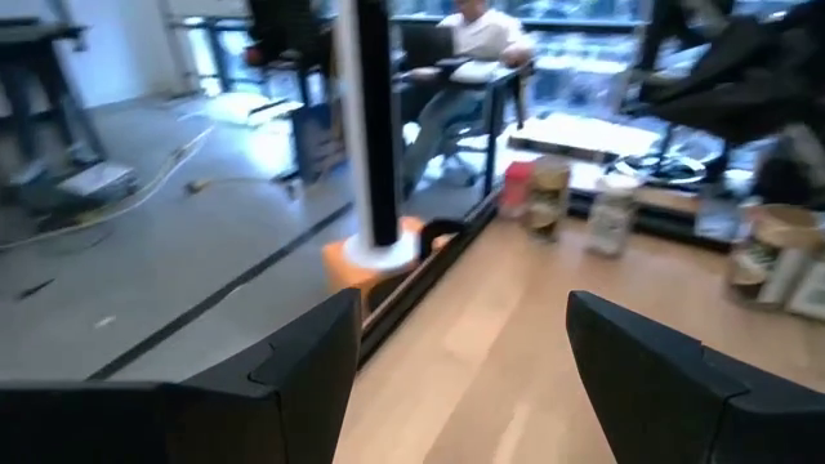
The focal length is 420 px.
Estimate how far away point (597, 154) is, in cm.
298.1
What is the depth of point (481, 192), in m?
2.681
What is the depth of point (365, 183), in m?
1.423
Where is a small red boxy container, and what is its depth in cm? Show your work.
Pixel: (520, 169)
Endpoints: (510, 216), (520, 162)
Size in pixels = √((520 - 510)² + (216 - 162)²) = 55 px
True size ≈ 8.3 cm
Distance from the camera = focal length · true size / size in pixels = 420 · 8.3 / 55 = 63.4 cm
